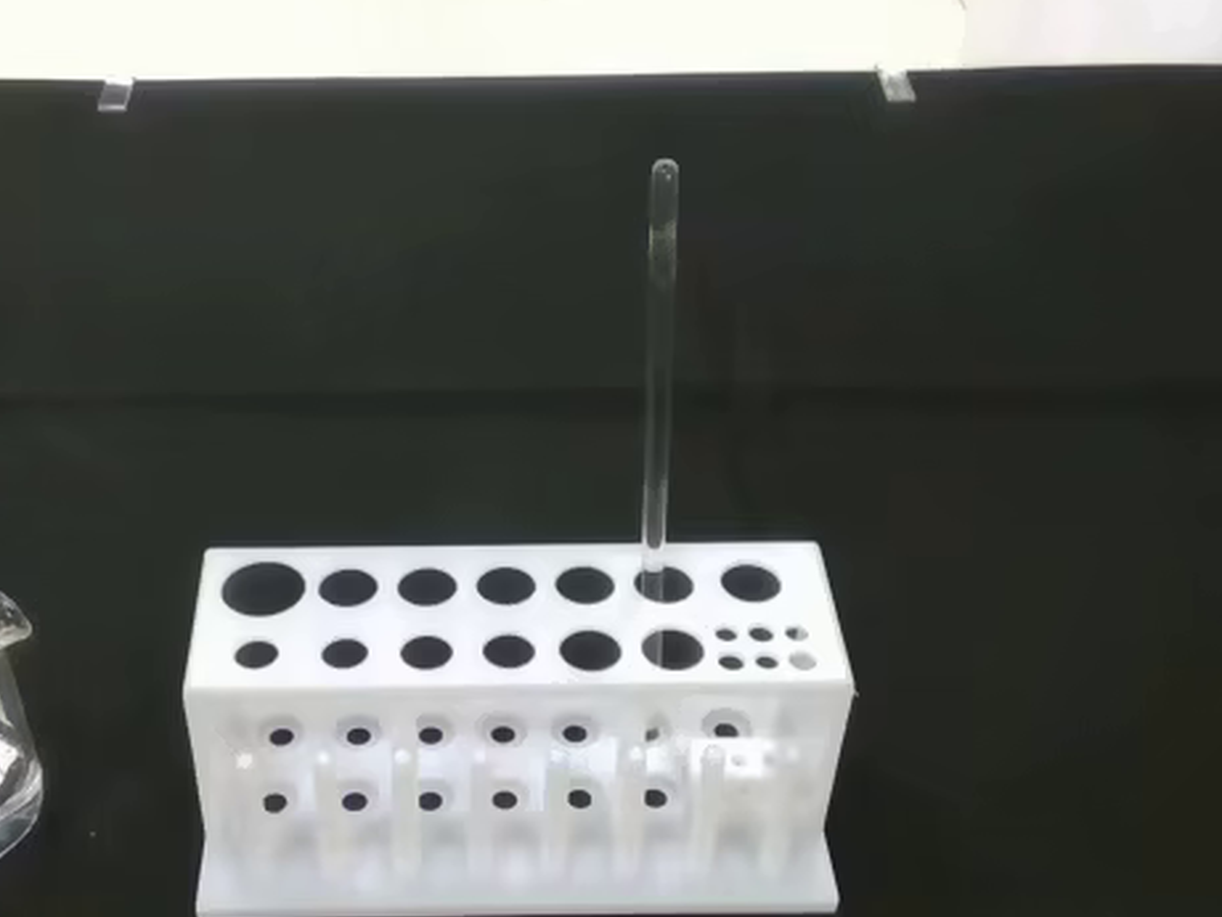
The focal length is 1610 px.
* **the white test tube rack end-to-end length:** 0.23 m
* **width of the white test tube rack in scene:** 0.13 m
